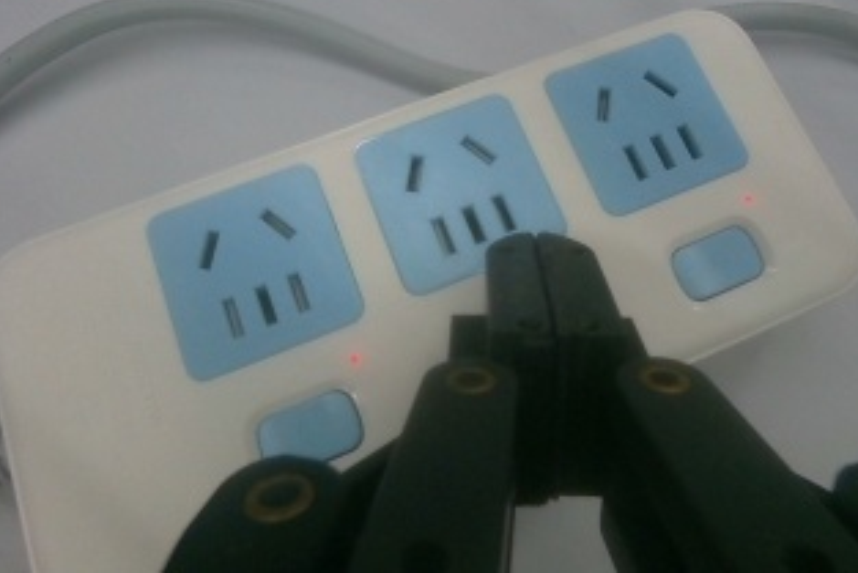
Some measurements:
Prompt: Is pulling the power strip to the left in the photo a way to move it away from the small blue button at column 719, row 264?
[a] yes
[b] no
Response: [a]

Prompt: Suppose the power strip stays put and the small blue button at column 719, row 264 gets nudged away from it. Seen from the camera, does the small blue button at column 719, row 264 slide left or right?
[a] right
[b] left
Response: [a]

